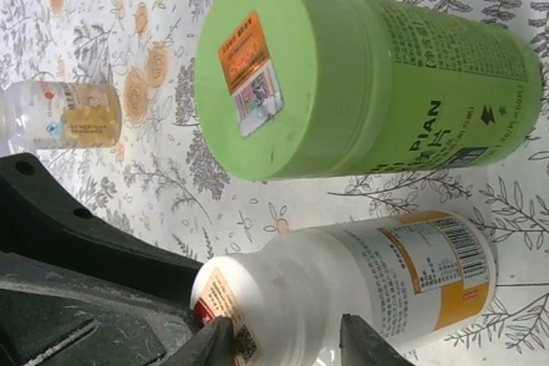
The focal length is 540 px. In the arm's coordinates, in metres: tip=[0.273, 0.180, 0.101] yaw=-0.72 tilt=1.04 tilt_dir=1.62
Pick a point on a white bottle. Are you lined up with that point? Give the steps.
White bottle: pixel (41, 113)
Spot straight below the gripper: (287, 326)
Gap right in the picture ~ -0.315 m
Gap up in the picture ~ 0.074 m
Picture right, in the arm's axes = (cos(yaw), sin(yaw)) = (cos(-0.72), sin(-0.72)) = (0.752, -0.659)
Picture up, in the arm's axes = (-sin(yaw), cos(yaw)) = (0.659, 0.752)
Move = gap right * picture right + gap up * picture up = -0.315 * (0.752, -0.659) + 0.074 * (0.659, 0.752) = (-0.188, 0.263) m
Target = tip + move = (0.273, 0.180) + (-0.188, 0.263) = (0.085, 0.443) m
Distance to move = sqrt((-0.188)**2 + 0.263**2) = 0.323 m
Lined up (within 0.02 m)? 0.323 >= 0.02, so no
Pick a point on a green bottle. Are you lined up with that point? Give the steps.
Green bottle: pixel (352, 82)
Spot straight below the gripper: (287, 326)
Gap right in the picture ~ 0.023 m
Gap up in the picture ~ 0.062 m
Picture right, in the arm's axes = (cos(yaw), sin(yaw)) = (cos(-0.72), sin(-0.72)) = (0.752, -0.659)
Picture up, in the arm's axes = (-sin(yaw), cos(yaw)) = (0.659, 0.752)
Move = gap right * picture right + gap up * picture up = 0.023 * (0.752, -0.659) + 0.062 * (0.659, 0.752) = (0.058, 0.031) m
Target = tip + move = (0.273, 0.180) + (0.058, 0.031) = (0.331, 0.211) m
Distance to move = sqrt(0.058**2 + 0.031**2) = 0.066 m
Lined up (within 0.02 m)? 0.066 >= 0.02, so no
